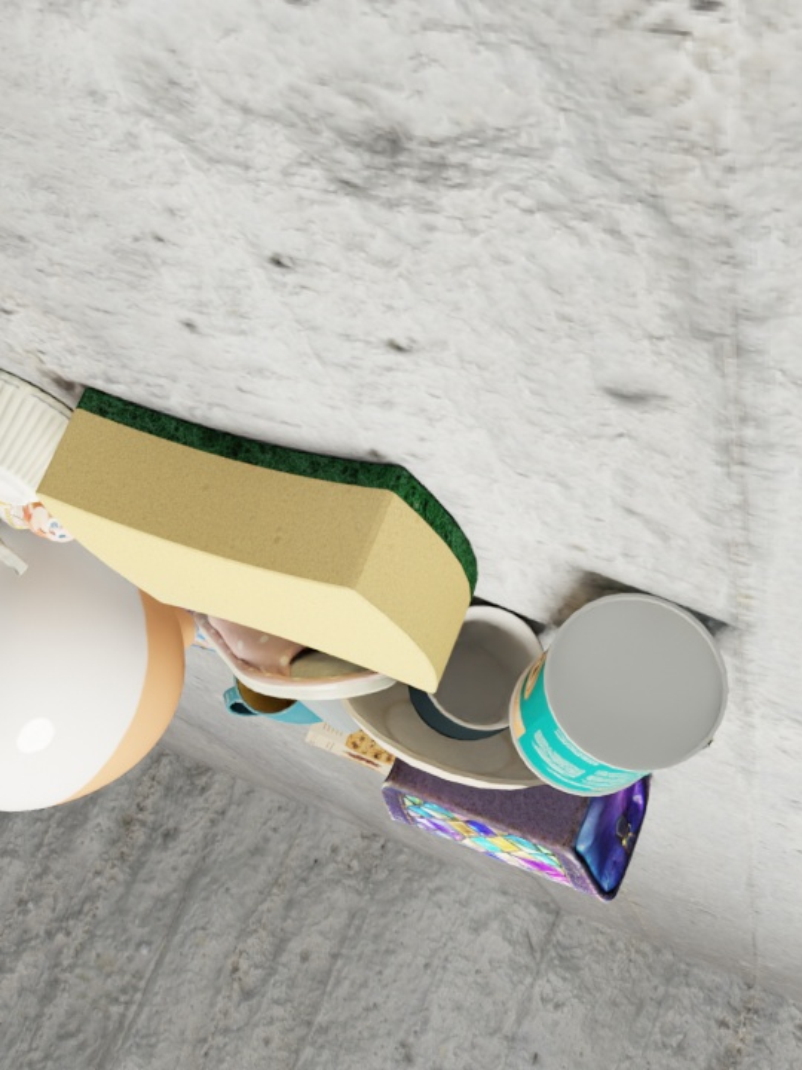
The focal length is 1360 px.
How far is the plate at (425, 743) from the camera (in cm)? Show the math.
Edges: (348, 700), (542, 784)
Actual size: about 16.0 cm
Size in pixels = sqrt((542 - 348)^2 + (784 - 700)^2) = 211 px
Depth = focal length * actual size / size in pixels = 1360 * 16.0 / 211 = 103.1 cm
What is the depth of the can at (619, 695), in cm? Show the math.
Edges: (513, 693), (728, 692)
Actual size: about 13.0 cm
Size in pixels = sqrt((728 - 513)^2 + (693 - 692)^2) = 215 px
Depth = focal length * actual size / size in pixels = 1360 * 13.0 / 215 = 82.2 cm
